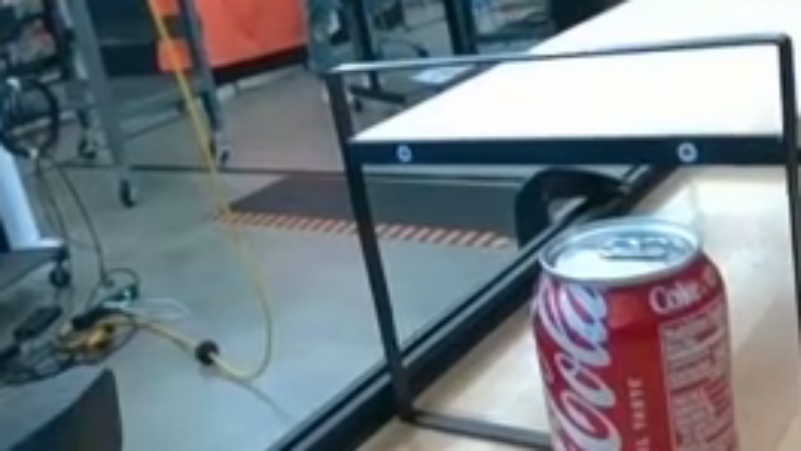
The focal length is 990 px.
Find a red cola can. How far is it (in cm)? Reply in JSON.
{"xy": [638, 406], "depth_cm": 31.7}
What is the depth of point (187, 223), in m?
3.983
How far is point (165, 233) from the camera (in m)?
3.906
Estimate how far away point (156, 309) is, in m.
3.161
